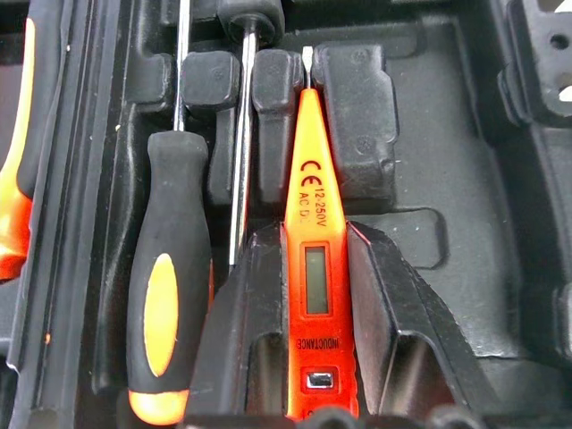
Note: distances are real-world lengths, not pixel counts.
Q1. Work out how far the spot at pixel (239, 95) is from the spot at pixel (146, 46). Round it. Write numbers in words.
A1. four centimetres

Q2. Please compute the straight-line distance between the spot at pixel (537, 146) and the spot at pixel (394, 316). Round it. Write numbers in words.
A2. seven centimetres

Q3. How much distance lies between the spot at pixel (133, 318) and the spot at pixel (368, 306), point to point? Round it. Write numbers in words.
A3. six centimetres

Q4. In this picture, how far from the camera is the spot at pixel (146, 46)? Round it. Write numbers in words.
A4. twelve centimetres

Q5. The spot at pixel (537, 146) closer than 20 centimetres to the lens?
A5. yes

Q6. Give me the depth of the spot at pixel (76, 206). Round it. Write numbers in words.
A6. ten centimetres

